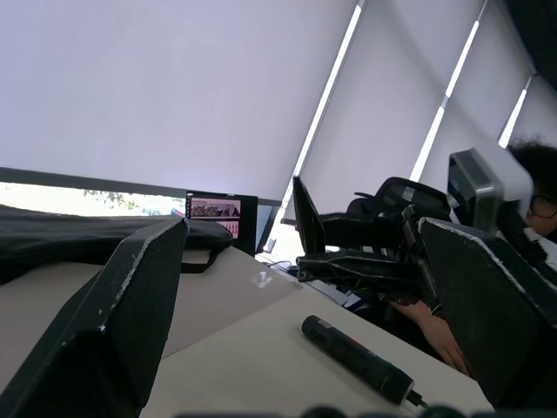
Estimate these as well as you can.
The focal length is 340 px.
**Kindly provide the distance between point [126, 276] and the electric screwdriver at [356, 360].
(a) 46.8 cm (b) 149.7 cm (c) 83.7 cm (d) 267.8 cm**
a

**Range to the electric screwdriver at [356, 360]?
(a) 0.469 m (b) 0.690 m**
a

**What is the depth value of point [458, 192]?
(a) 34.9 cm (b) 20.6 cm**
b

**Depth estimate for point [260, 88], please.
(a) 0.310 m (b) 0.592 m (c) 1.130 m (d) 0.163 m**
c

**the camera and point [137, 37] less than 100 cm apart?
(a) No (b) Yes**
b

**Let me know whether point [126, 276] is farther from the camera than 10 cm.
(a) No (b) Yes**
a

